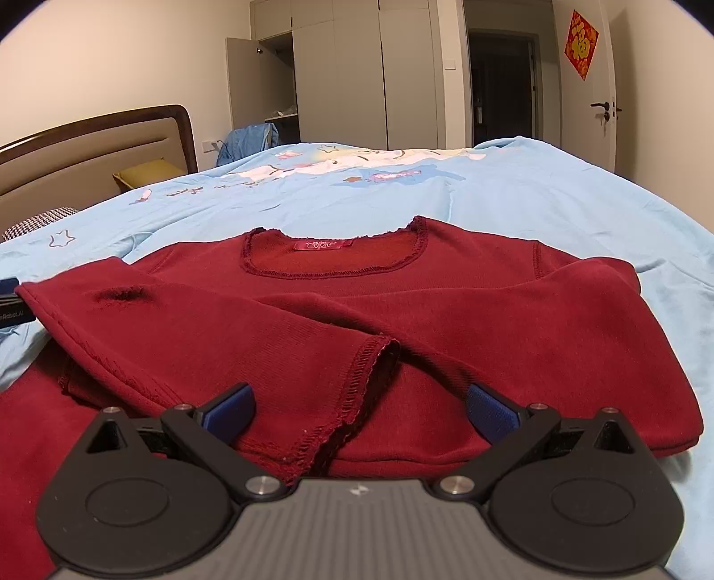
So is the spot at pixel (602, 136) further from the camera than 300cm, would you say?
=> no
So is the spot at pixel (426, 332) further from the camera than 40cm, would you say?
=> no
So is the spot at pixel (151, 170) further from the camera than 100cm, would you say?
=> yes
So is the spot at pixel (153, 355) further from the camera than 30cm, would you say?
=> no
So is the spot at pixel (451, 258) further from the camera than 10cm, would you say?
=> yes
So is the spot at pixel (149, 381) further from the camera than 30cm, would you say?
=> no
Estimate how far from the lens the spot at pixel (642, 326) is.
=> In this image, the depth of the spot at pixel (642, 326) is roughly 12.5cm.
